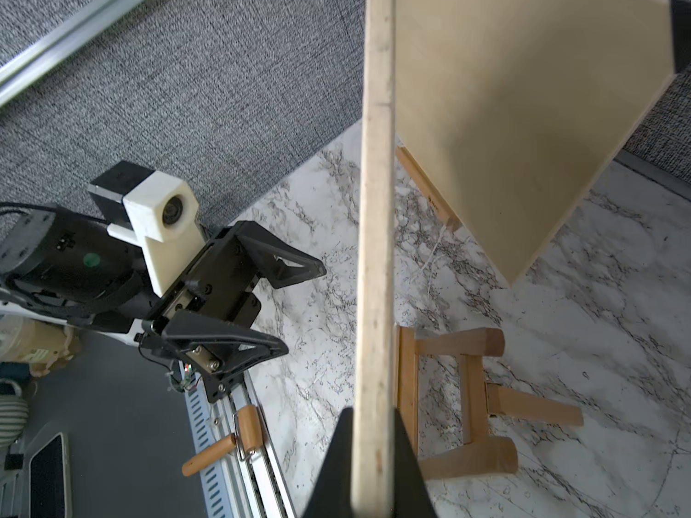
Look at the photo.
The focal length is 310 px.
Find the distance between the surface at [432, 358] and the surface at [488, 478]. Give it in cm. 15.1
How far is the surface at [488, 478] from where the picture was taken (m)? 0.372
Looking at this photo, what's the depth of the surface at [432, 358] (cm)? 46.3
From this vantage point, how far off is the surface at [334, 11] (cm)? 64.9
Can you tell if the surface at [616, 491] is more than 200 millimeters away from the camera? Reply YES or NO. YES.
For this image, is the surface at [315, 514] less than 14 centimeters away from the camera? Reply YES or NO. YES.
